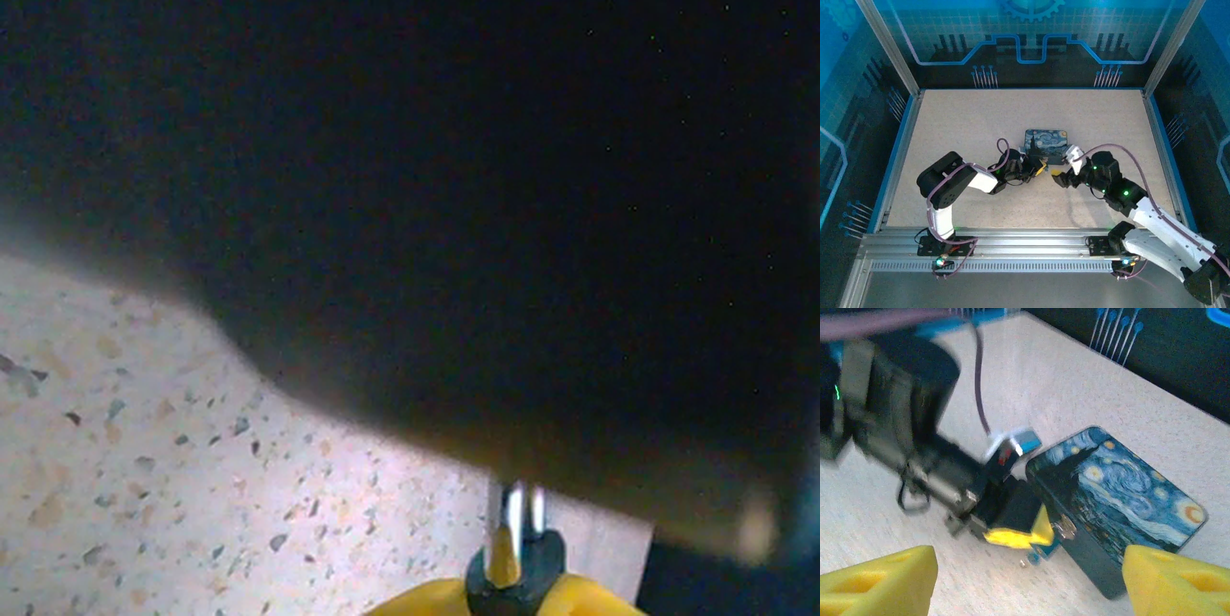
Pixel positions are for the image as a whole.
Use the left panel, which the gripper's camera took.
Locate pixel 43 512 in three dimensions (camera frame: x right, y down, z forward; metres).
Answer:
(-0.041, 0.023, 0.088)

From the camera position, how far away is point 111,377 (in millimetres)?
92

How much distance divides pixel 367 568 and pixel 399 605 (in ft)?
0.266

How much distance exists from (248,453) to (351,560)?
4.7 centimetres

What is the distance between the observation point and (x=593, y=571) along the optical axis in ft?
1.233

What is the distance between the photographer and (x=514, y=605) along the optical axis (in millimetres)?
80

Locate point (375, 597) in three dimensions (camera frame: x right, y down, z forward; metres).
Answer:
(-0.007, 0.065, 0.165)

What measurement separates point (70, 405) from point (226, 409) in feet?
0.084

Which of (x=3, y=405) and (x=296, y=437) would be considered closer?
(x=3, y=405)

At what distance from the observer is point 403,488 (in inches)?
6.48

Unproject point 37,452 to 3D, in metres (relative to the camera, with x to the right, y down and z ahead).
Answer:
(-0.041, 0.016, 0.086)

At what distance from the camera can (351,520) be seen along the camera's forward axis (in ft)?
0.487

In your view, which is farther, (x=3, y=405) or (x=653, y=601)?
(x=653, y=601)

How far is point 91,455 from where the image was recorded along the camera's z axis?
0.092 m

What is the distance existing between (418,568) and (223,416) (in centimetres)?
9.0

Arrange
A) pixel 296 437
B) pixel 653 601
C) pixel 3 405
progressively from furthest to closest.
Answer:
pixel 653 601 > pixel 296 437 > pixel 3 405

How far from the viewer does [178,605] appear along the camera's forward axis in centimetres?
11.0

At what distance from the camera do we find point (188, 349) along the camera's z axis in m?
0.102

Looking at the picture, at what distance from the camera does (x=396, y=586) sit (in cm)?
17.2

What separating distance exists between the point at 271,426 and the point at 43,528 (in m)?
0.038

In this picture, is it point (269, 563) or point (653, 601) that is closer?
point (269, 563)

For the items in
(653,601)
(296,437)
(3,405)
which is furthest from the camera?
(653,601)
